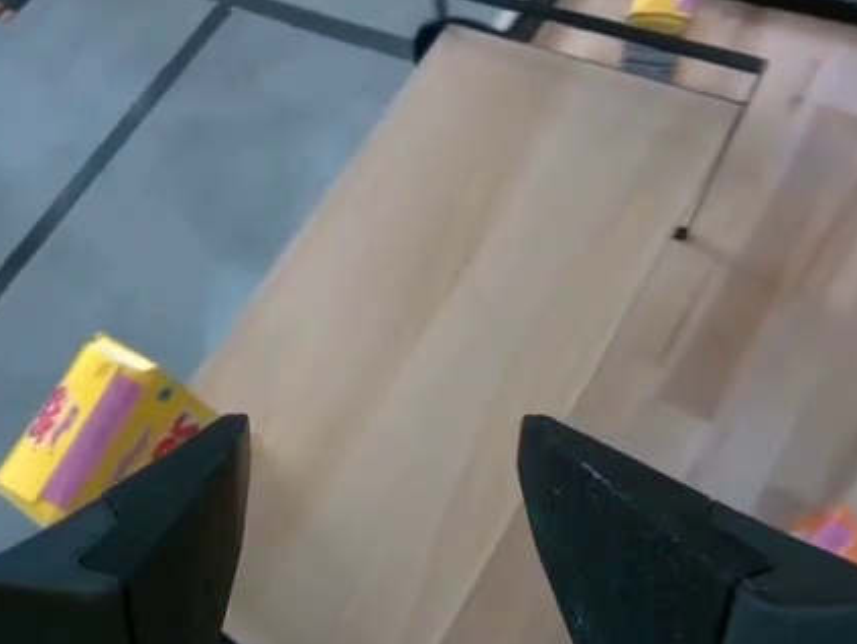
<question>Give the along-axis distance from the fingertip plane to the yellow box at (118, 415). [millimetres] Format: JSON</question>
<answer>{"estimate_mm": 131}</answer>
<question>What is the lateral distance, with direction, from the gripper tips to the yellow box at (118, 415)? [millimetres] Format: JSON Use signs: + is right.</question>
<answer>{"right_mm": -94}</answer>
